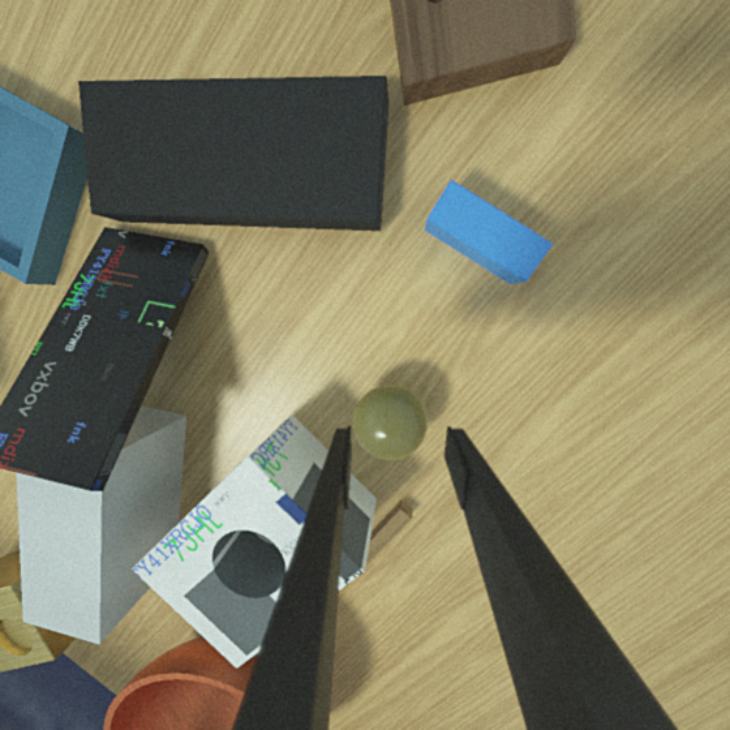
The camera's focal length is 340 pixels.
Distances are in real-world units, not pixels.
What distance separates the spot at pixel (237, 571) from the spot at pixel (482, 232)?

8 inches.

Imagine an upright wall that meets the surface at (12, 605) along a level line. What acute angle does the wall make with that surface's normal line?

1 degree.

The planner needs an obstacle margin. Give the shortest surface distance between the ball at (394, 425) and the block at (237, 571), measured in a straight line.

1 inch.

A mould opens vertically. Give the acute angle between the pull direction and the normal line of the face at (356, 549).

90 degrees.

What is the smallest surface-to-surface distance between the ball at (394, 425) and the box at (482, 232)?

3 inches.

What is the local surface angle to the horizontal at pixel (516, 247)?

0 degrees.

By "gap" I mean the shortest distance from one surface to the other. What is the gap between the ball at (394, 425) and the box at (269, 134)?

3 inches.

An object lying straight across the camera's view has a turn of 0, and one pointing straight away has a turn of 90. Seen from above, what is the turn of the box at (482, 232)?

32 degrees.

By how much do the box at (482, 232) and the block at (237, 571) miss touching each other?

5 inches.

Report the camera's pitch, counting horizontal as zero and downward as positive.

77 degrees.

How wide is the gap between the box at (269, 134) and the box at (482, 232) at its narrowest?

1 inch.

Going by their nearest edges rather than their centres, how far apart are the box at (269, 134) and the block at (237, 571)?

4 inches.

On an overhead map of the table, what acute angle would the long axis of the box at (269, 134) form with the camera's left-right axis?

3 degrees.

